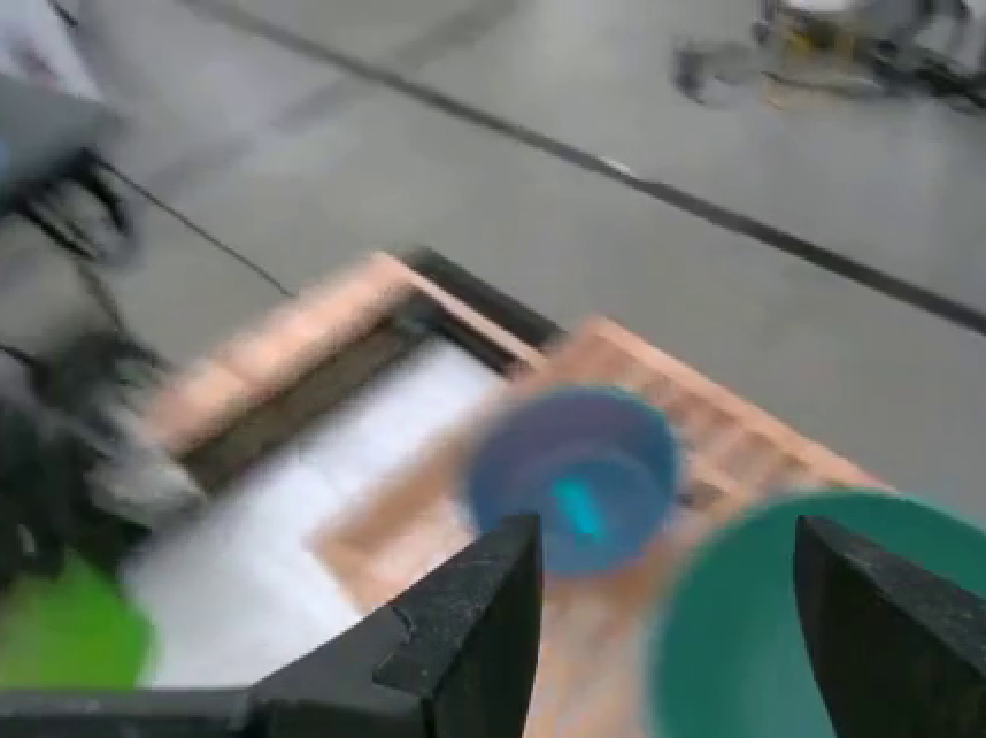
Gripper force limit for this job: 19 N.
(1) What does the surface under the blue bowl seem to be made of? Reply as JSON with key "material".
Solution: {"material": "wood"}
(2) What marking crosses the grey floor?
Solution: A long dark line
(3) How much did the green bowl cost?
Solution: Can't tell from the photo
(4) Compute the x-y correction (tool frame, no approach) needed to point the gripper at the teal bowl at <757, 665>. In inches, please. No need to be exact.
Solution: The move is 2 in right and 6 in down.
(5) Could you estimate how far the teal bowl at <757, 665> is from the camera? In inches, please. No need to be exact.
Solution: The teal bowl at <757, 665> sits about 12 in away.
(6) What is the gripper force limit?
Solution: The gripper force limit is 19 N.
